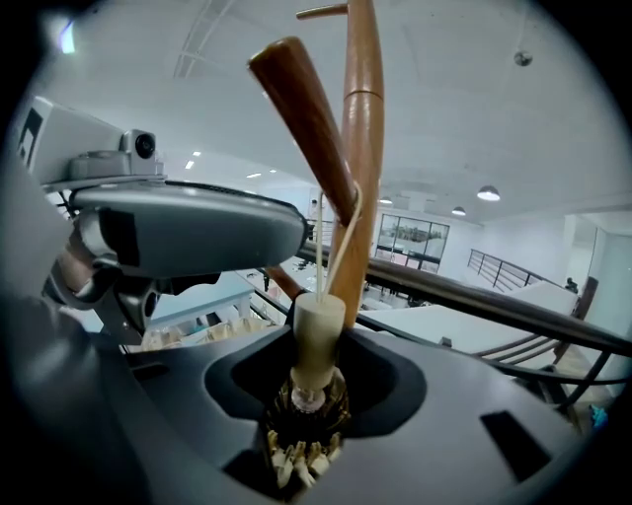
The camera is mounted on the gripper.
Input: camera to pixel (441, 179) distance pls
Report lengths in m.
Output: 3.470 m or so.
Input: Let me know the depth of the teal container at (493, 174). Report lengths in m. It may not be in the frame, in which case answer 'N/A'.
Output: N/A
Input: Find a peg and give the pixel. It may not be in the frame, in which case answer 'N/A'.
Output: (306, 118)
